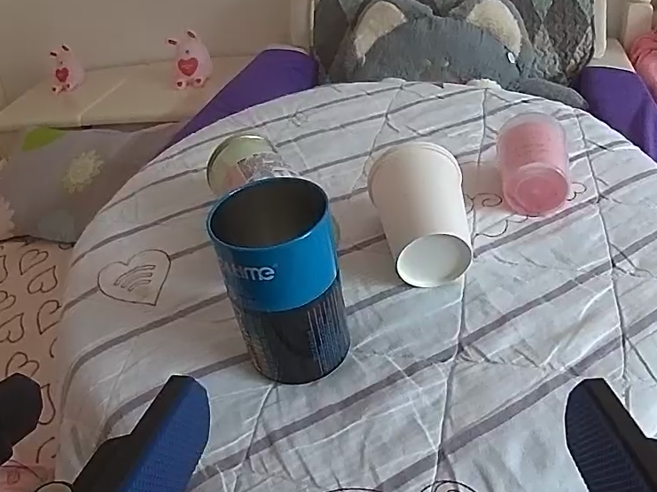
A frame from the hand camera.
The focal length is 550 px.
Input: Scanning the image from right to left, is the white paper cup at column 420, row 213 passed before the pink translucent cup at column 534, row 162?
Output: No
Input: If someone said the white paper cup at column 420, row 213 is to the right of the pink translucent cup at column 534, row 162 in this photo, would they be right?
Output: No
